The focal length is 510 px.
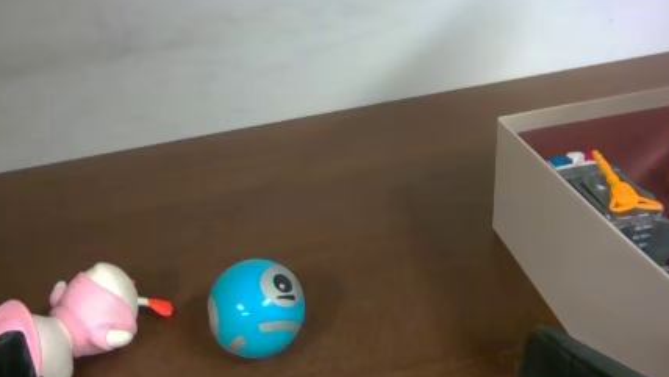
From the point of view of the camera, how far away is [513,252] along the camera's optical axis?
1.221ft

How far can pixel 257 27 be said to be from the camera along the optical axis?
567 mm

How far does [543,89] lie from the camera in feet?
1.997

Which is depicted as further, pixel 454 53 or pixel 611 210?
pixel 454 53

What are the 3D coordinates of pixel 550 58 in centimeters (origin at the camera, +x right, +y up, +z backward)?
(26.1, 15.8, -64.0)

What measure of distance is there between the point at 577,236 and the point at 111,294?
0.279 metres

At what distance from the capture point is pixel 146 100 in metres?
0.590

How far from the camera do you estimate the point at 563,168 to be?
32.8 cm

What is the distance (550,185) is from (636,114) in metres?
0.118

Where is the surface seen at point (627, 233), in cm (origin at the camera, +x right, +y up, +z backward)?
(15.5, -2.4, -28.6)

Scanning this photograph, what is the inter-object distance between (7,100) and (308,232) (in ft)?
1.369

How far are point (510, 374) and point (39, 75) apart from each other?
22.18 inches

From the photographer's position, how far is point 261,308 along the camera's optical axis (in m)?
0.285

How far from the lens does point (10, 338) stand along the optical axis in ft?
0.274

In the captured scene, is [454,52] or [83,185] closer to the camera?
[83,185]

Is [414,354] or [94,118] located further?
[94,118]

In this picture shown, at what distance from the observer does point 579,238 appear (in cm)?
27.6
